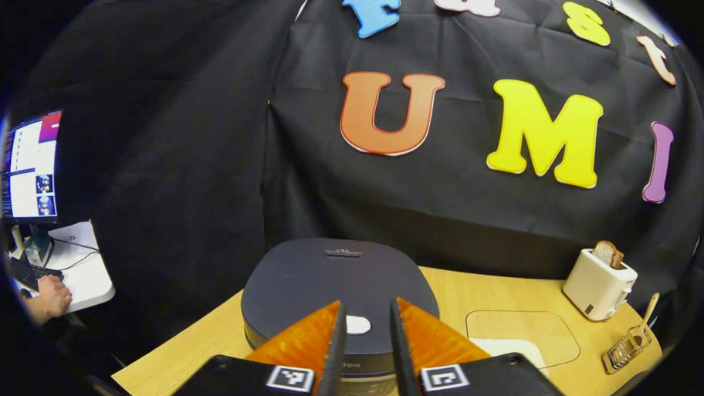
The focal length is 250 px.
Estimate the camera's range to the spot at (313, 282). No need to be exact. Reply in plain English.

In camera coordinates, the spot at (313, 282) has a depth of 245 millimetres.

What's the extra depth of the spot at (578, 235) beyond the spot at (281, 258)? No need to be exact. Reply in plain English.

The distance from the camera to the spot at (578, 235) exceeds that to the spot at (281, 258) by 171 millimetres.

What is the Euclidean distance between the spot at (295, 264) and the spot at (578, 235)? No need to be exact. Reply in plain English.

In the real scene, the spot at (295, 264) and the spot at (578, 235) are separated by 725 millimetres, point to point.

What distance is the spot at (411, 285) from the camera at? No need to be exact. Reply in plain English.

The camera sees the spot at (411, 285) at a depth of 249 millimetres.

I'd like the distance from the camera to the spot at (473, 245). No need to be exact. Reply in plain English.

The spot at (473, 245) lies at roughly 607 millimetres from the camera.

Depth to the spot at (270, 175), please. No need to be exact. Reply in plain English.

The spot at (270, 175) is at a depth of 796 millimetres.

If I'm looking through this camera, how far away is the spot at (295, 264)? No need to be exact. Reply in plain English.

Along the camera's viewing axis, the spot at (295, 264) is 280 millimetres out.

